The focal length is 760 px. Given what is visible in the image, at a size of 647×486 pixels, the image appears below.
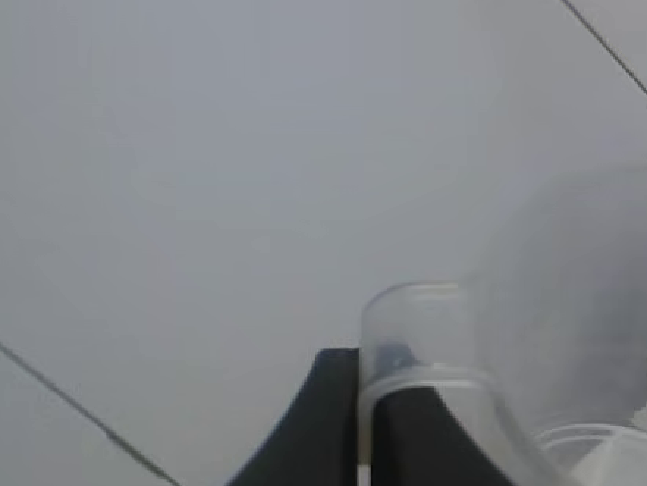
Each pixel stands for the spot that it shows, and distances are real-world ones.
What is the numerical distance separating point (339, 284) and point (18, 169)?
0.665 feet

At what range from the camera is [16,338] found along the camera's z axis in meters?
0.468

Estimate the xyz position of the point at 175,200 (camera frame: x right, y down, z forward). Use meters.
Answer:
(-0.089, -0.026, 0.463)

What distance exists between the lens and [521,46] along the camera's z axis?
1.549ft

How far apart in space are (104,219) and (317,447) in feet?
1.306

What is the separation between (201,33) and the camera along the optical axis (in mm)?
455

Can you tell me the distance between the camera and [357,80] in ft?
1.506

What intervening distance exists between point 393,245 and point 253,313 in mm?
98

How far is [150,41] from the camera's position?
45.5 cm

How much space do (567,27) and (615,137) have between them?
3.13 inches

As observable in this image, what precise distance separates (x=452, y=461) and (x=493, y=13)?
1.400 feet

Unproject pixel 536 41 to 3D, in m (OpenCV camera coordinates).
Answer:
(0.135, -0.128, 0.473)

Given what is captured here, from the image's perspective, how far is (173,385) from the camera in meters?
0.479

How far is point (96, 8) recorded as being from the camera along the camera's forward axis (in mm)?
452

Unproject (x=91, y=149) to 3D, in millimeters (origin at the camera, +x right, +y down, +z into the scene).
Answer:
(-137, -56, 461)

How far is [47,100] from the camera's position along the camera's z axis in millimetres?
457

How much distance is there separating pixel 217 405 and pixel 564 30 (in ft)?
1.066

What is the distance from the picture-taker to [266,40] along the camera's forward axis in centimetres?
45.5
